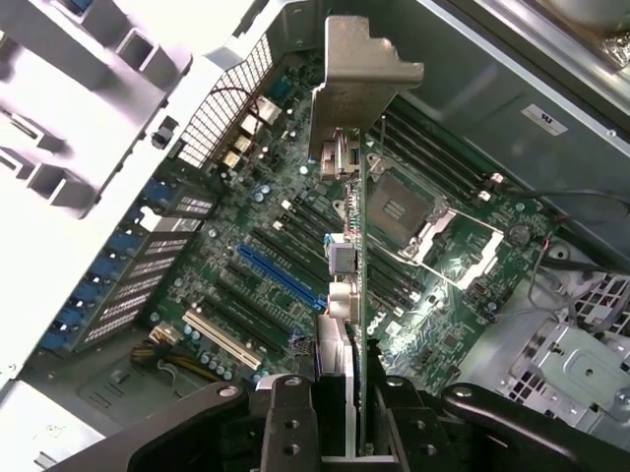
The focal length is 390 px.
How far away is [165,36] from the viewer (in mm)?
385

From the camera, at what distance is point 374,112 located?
116mm

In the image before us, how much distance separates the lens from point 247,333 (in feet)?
1.22

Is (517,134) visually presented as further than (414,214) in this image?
No

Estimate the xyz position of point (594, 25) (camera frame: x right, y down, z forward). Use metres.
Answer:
(0.285, -0.220, 0.391)

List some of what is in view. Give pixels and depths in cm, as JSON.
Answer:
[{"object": "gpu", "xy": [361, 296], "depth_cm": 12.8}, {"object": "CPU socket", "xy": [433, 237], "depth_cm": 36.3}]

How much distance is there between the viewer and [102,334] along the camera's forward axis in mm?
309

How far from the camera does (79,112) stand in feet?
1.25

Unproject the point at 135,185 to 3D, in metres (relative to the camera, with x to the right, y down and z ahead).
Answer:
(-0.104, -0.032, 0.224)

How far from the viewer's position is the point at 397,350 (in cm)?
37.5

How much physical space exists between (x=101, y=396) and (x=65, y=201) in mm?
198

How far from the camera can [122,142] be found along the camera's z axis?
38.5 centimetres

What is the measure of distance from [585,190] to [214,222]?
31.5 cm

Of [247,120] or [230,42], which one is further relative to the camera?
[247,120]

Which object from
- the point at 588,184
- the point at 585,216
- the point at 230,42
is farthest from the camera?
the point at 585,216

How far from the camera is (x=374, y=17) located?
27.4 cm

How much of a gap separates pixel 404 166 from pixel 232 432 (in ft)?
1.04

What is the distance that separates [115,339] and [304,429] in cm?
30.3
